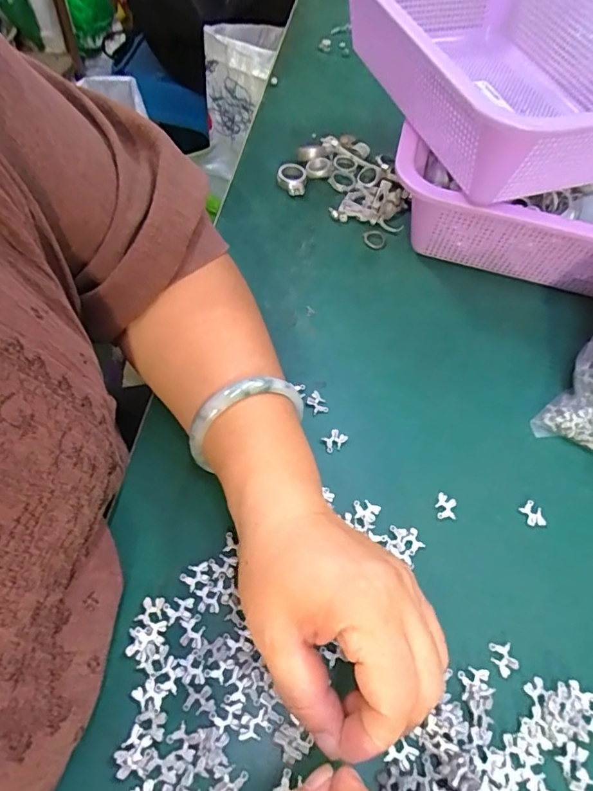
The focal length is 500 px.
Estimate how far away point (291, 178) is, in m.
0.44
